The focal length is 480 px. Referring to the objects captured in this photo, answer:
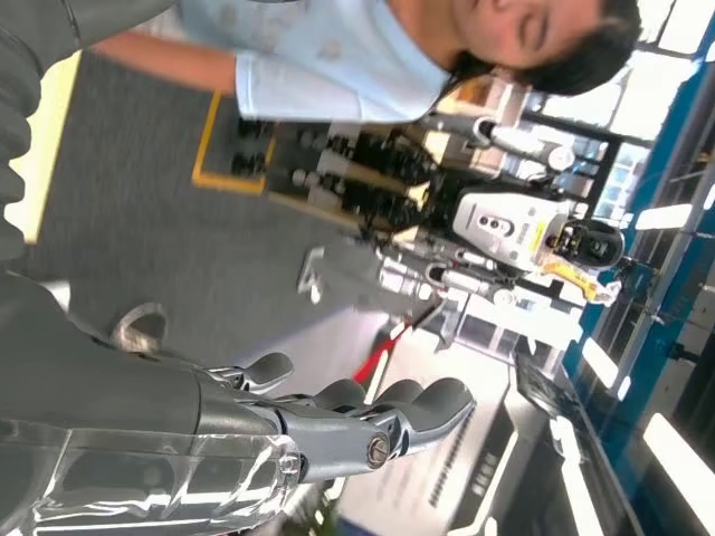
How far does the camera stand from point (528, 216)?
71.19 inches

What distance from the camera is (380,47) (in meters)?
0.746

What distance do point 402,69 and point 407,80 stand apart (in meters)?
0.019

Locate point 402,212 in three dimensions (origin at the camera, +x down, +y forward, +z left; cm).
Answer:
(-23.5, 206.7, -19.3)

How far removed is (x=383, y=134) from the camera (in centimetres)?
202.0

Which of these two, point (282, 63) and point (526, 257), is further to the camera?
point (526, 257)

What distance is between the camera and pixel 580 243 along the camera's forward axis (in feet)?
6.235

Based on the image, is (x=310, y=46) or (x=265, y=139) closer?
(x=310, y=46)

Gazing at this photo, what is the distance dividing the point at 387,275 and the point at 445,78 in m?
2.825

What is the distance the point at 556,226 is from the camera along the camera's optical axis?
1.836 metres

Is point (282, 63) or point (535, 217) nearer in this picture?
point (282, 63)

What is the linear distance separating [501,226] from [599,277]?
1.377ft

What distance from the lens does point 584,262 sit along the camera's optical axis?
6.298 ft

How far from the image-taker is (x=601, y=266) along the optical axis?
192.1 centimetres

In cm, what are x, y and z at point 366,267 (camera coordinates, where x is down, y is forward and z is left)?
(-0.3, 359.9, -7.0)

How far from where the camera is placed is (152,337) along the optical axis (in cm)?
205.7

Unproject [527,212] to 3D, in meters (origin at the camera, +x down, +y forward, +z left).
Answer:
(-0.206, 1.807, -0.634)

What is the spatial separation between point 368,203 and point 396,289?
1.504m

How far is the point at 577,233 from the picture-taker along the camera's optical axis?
6.210 ft

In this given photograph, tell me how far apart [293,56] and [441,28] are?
238 millimetres

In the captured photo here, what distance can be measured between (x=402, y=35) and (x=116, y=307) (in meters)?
1.659
